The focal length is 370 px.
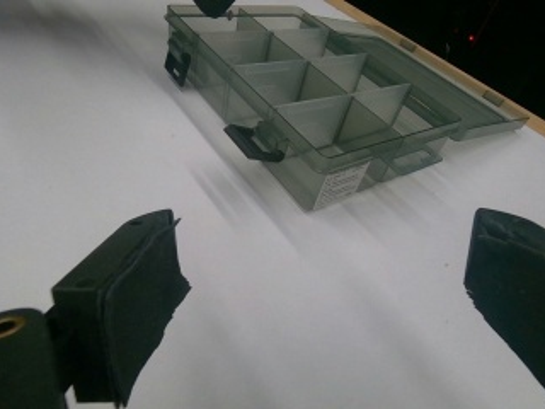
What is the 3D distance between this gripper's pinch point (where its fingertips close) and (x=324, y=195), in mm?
96

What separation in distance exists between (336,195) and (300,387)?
0.354 feet

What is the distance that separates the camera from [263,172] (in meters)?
0.23

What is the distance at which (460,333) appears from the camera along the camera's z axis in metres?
0.18

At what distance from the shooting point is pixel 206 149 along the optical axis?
0.24 meters

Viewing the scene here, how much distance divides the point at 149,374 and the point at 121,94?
0.639 feet

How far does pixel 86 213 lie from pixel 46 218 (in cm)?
1.7

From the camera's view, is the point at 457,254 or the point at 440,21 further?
the point at 440,21

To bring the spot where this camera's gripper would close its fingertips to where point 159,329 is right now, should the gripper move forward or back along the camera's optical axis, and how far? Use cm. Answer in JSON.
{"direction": "back", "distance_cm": 3.0}

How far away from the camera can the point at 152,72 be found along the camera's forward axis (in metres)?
0.29

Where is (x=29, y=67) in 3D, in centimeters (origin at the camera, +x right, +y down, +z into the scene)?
(-16.8, -9.5, 26.2)

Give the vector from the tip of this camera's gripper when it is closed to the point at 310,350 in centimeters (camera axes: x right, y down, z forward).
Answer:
(0.3, 5.6, 4.6)

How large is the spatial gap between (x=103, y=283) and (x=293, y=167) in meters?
0.15

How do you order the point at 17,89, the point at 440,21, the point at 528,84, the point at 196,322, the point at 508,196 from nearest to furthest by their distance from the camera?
the point at 196,322 < the point at 17,89 < the point at 508,196 < the point at 528,84 < the point at 440,21

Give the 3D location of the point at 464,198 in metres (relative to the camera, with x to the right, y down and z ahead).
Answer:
(0.136, -0.004, 0.255)

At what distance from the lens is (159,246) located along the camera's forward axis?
80 mm

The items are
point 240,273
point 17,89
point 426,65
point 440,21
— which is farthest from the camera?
point 440,21

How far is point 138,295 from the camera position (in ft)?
0.23

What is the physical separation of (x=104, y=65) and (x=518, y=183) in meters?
0.33

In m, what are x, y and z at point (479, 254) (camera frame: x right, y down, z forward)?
(0.048, 0.012, 0.084)

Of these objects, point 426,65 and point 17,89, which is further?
point 426,65

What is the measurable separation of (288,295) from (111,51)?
0.813 feet

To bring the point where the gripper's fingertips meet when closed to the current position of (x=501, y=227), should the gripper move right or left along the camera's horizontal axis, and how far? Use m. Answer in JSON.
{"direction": "right", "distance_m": 0.036}

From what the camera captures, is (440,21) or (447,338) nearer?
(447,338)

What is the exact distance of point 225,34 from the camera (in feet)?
0.88

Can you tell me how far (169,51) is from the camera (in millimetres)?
273

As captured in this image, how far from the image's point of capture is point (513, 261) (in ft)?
0.24
